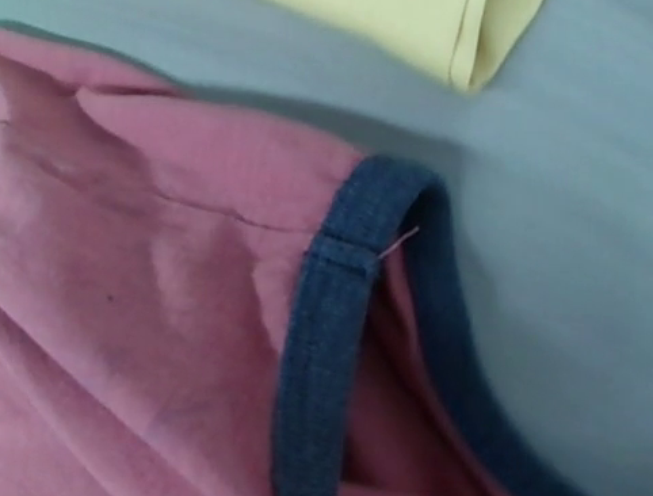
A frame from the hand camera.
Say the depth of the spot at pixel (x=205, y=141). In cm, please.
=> Around 17 centimetres.
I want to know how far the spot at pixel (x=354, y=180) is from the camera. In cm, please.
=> The depth is 15 centimetres.
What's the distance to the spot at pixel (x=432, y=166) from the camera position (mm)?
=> 164 millimetres from the camera.
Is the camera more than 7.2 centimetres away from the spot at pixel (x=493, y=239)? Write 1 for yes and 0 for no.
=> 1
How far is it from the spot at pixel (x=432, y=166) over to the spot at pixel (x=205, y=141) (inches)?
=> approx 3 inches
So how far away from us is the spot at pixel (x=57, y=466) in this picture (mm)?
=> Roughly 168 millimetres.
